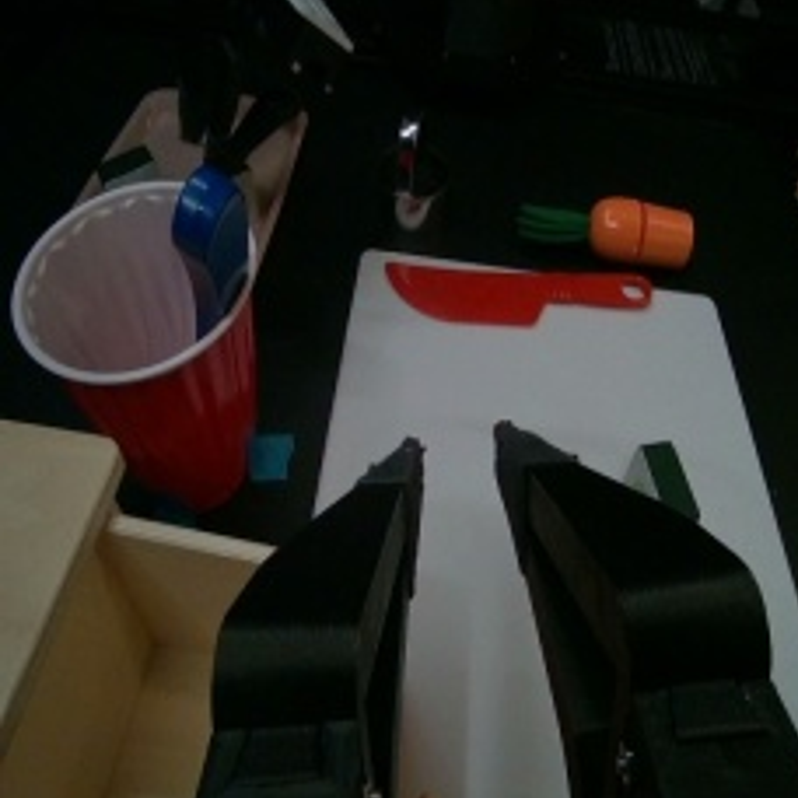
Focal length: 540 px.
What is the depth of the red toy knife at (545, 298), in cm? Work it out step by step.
Actual span ≈ 17.7 cm
Edge pixels: (395, 291), (647, 303)
Span in pixels = √((647 - 395)² + (303 - 291)²) = 252 px
Depth = focal length · actual span / span in pixels = 540 · 17.7 / 252 = 37.9 cm
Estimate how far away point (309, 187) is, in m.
0.424
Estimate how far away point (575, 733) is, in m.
0.100
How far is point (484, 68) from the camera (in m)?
0.495
